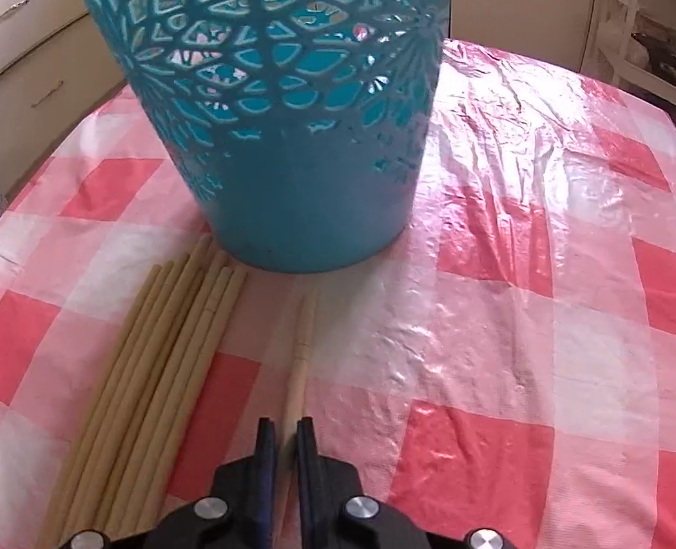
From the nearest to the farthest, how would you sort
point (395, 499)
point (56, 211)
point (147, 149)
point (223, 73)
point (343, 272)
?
point (223, 73) → point (395, 499) → point (343, 272) → point (56, 211) → point (147, 149)

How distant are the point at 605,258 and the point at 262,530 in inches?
7.41

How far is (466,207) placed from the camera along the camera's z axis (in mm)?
185

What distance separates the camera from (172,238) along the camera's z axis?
7.19 inches

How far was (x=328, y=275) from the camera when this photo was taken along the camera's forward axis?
0.16 metres

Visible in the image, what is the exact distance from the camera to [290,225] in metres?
0.14

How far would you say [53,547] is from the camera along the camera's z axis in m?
0.09

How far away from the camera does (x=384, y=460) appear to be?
0.12 m

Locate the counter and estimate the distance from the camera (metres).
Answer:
[546, 355], 0.137 metres

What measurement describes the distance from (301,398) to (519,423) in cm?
7.8

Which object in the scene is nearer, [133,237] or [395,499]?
[395,499]

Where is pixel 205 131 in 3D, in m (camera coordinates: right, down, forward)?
(-0.037, -0.043, 0.106)

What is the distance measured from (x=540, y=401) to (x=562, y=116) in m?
0.22

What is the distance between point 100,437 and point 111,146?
0.693ft

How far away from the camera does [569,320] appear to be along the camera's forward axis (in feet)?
0.48

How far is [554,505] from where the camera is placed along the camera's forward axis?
0.334 ft

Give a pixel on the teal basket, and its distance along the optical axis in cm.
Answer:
(288, 97), 9.5 cm

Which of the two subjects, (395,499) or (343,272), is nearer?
(395,499)

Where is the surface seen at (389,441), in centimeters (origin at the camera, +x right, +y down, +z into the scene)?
(1.8, 5.4, 12.1)
